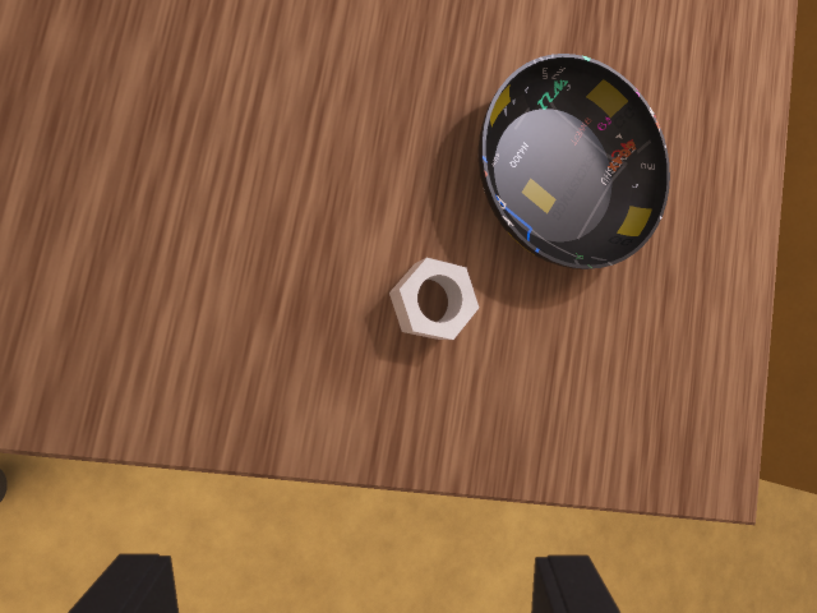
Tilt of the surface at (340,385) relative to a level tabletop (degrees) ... 0°
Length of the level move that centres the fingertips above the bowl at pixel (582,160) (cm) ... 18.0 cm
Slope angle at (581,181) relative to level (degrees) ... 0°
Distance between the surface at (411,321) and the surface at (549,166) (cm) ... 11.0 cm
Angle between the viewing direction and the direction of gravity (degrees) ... 18°
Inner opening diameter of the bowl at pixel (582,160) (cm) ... 9.7 cm
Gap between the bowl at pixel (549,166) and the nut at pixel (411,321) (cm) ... 2.5 cm
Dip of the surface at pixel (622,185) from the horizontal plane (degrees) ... 39°
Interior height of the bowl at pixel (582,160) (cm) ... 2.2 cm
